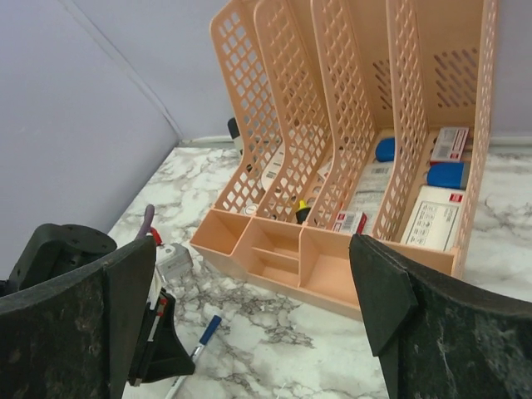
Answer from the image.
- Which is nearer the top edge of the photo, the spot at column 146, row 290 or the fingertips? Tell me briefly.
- The fingertips are closer to the top edge than the spot at column 146, row 290.
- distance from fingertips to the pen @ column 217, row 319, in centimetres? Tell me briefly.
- From the fingertips, the distance to the pen @ column 217, row 319 comes to 35 centimetres.
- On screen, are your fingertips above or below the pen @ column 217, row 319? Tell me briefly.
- In the image, the fingertips are above the pen @ column 217, row 319.
